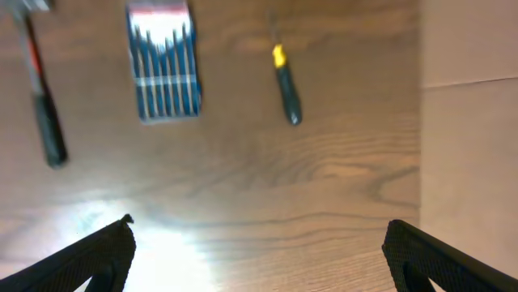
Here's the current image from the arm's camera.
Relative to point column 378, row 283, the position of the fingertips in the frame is higher.
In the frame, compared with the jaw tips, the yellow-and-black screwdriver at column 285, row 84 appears higher.
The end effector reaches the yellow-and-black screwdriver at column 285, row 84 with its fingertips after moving 34mm right, 3mm up and 259mm forward.
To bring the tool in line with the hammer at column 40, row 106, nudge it left.
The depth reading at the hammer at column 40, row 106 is 284mm.
